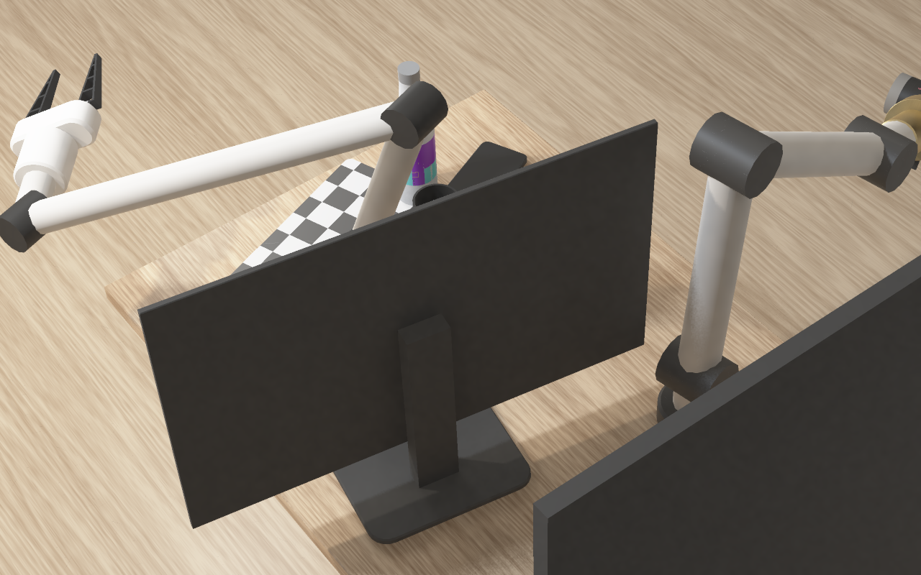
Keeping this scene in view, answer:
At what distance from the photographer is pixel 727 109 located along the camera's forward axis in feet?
12.096

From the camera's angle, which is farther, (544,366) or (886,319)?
(544,366)

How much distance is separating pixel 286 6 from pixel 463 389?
2016mm

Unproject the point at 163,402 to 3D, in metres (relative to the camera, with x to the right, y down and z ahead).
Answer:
(-0.320, 0.124, 1.914)

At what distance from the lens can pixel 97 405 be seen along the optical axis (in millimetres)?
3203

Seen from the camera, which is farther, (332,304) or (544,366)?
(544,366)

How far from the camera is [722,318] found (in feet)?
6.905

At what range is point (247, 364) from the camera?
1935mm

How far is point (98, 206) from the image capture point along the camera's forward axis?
223.8cm

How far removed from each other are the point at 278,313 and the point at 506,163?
760 mm

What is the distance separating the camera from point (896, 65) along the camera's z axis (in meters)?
3.763

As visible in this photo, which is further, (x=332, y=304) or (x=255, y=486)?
(x=255, y=486)

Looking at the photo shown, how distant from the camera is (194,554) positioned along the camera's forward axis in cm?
297.4

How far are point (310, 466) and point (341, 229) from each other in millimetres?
503

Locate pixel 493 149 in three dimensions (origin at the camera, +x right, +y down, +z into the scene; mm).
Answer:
(49, -202, 2606)

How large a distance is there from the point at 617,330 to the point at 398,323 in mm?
334

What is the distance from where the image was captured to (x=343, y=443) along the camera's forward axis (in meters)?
2.108
